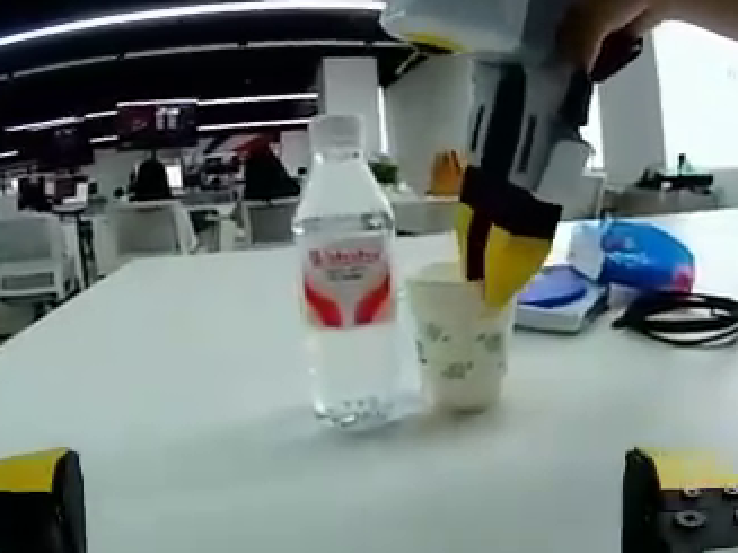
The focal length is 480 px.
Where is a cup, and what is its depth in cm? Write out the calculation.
Location: (459, 332)
Opposite edges: (415, 342), (505, 332)
Size in the image = √((505 - 415)² + (342 - 332)²) = 91 px
Physical size ≈ 5.3 cm
Depth = focal length · physical size / size in the image = 480 · 5.3 / 91 = 28.0 cm
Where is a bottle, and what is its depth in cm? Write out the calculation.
Location: (344, 213)
Opposite edges: (301, 275), (391, 270)
Size in the image = √((391 - 301)² + (275 - 270)²) = 90 px
Physical size ≈ 4.8 cm
Depth = focal length · physical size / size in the image = 480 · 4.8 / 90 = 25.6 cm
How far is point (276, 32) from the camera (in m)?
4.82
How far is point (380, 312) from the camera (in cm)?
25.6
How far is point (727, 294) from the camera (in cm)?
43.6
